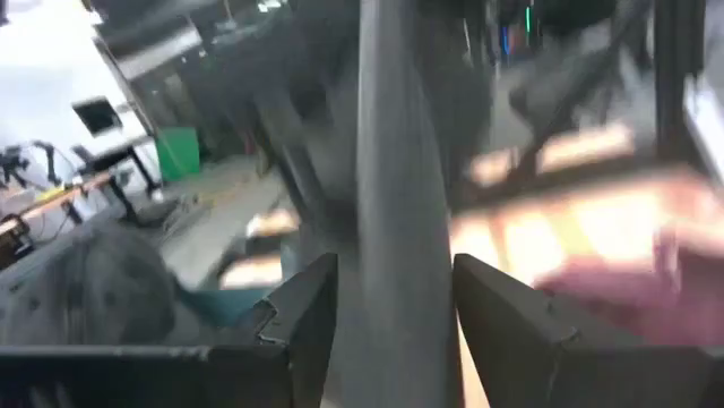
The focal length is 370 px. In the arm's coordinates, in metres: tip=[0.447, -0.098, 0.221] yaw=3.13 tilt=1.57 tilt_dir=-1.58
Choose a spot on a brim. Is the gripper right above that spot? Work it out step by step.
Brim: pixel (232, 304)
Going straight down, the gripper lands at: (398, 271)
Offset right in the picture: about -0.236 m
Offset up in the picture: about 0.282 m (as if seen from straight overhead; perspective puts the point's pixel below the landing spot)
Picture right, in the arm's axes = (cos(yaw), sin(yaw)) = (cos(3.13), sin(3.13)) = (-1.000, 0.012)
Picture up, in the arm's axes = (-sin(yaw), cos(yaw)) = (-0.012, -1.000)
Move = offset right * picture right + offset up * picture up = -0.236 * (-1.000, 0.012) + 0.282 * (-0.012, -1.000) = (0.233, -0.285) m
Target = tip + move = (0.447, -0.098) + (0.233, -0.285) = (0.680, -0.383) m
Length of the move = sqrt(0.233^2 + (-0.285)^2) = 0.368 m
Lined up (within 0.02 m)? 0.368 >= 0.02, so no
